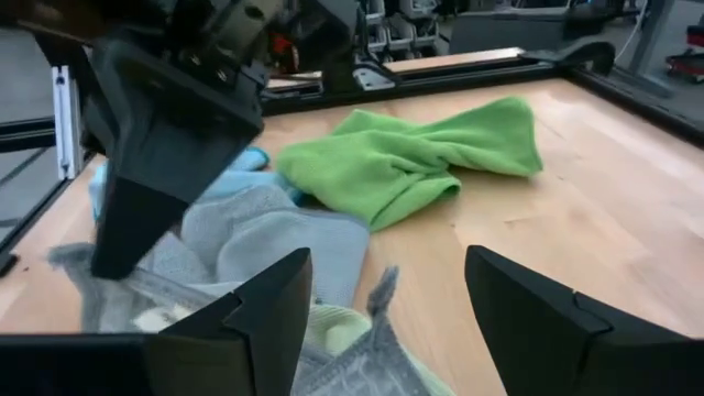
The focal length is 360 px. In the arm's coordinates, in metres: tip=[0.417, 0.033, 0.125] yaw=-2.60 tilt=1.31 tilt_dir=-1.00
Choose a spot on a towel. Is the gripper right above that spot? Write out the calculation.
Towel: pixel (370, 169)
Going straight down, the gripper lands: below the image
Gap right in the image ~ -0.005 m
Gap up in the image ~ 0.223 m
Image right, in the arm's axes = (cos(yaw), sin(yaw)) = (cos(-2.60), sin(-2.60)) = (-0.857, -0.516)
Image up, in the arm's axes = (-sin(yaw), cos(yaw)) = (0.516, -0.857)
Move = gap right * image right + gap up * image up = -0.005 * (-0.857, -0.516) + 0.223 * (0.516, -0.857) = (0.119, -0.189) m
Goal = tip + move = (0.417, 0.033) + (0.119, -0.189) = (0.536, -0.156) m
Length of the move = sqrt(0.119**2 + (-0.189)**2) = 0.223 m
Lined up (within 0.02 m)? 0.223 >= 0.02, so no
